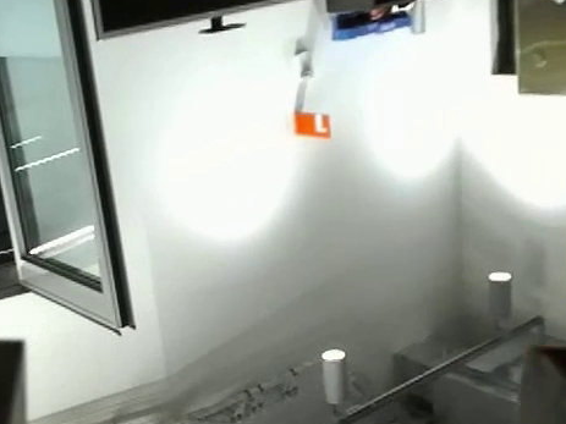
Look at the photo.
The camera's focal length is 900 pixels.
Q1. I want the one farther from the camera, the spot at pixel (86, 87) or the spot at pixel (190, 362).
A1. spot at pixel (190, 362)

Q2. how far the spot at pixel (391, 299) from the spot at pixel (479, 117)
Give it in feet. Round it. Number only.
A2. 3

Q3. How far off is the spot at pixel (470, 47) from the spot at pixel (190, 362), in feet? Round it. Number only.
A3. 6

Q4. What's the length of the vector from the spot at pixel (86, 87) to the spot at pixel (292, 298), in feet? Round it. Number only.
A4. 5

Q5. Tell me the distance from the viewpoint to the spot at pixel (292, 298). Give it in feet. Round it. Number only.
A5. 14

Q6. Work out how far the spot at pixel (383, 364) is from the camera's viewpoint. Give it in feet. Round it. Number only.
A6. 15

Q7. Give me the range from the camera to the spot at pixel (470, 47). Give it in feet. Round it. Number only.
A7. 14

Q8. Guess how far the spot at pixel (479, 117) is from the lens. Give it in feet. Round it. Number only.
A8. 14

